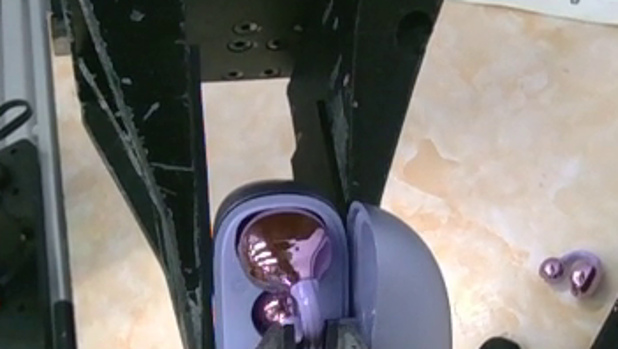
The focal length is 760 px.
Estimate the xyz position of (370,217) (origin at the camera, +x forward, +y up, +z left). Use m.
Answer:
(0.146, -0.008, -0.012)

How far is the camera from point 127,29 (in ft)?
0.457

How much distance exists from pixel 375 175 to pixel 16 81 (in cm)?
54.5

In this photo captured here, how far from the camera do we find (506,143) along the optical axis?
16.96 inches

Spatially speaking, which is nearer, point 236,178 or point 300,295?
point 300,295

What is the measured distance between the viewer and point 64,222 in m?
0.537

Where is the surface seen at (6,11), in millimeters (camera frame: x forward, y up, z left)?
(704, 145, 271)

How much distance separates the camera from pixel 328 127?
0.172 meters

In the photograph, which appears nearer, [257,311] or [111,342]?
[257,311]

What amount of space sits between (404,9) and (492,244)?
27.1 centimetres

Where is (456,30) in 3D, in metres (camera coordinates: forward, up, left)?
(0.489, 0.090, -0.094)

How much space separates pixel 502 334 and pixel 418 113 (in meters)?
0.152

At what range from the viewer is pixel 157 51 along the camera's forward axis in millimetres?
143

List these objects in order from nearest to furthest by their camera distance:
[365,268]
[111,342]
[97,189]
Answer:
[365,268] < [111,342] < [97,189]

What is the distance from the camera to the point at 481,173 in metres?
0.427

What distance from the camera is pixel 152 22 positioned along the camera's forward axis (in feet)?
0.457

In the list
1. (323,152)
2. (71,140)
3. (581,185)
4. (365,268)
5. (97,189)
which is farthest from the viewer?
(71,140)

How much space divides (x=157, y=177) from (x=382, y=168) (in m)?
0.048

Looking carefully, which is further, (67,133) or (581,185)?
(67,133)

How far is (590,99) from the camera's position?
424mm

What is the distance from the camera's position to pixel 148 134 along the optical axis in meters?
0.150

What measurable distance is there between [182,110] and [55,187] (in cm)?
43.5

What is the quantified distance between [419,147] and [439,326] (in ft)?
1.040
